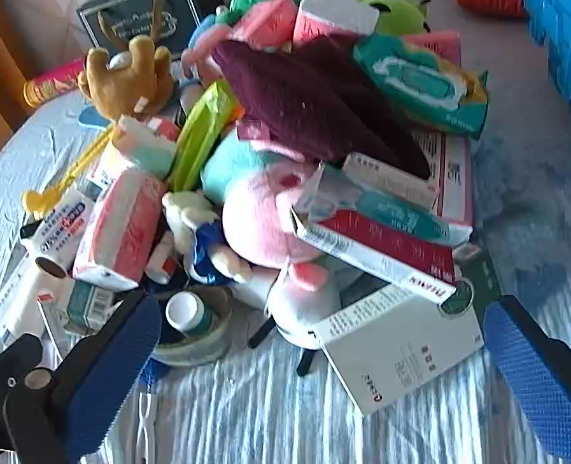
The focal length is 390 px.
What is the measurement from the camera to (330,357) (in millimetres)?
254

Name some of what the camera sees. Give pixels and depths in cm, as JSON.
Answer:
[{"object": "white box", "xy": [402, 358], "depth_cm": 26.0}]

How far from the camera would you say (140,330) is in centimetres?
9.9

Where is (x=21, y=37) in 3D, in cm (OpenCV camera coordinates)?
(-69.7, -46.4, 74.5)

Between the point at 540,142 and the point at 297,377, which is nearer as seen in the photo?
the point at 297,377

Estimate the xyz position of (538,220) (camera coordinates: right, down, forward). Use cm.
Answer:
(25.1, -0.5, 33.4)

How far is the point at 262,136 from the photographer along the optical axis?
12.56 inches

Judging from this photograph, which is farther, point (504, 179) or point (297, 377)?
point (504, 179)

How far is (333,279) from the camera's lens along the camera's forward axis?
0.32 meters

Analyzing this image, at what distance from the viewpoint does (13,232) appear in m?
0.54

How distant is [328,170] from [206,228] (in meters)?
0.12

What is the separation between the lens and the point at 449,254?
9.68 inches

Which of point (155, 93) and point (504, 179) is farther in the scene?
point (155, 93)

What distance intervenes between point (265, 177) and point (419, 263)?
0.444 ft

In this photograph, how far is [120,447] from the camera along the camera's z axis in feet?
1.00

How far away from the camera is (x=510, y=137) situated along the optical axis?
40.2cm

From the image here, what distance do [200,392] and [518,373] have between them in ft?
0.99

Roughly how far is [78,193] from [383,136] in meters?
0.36
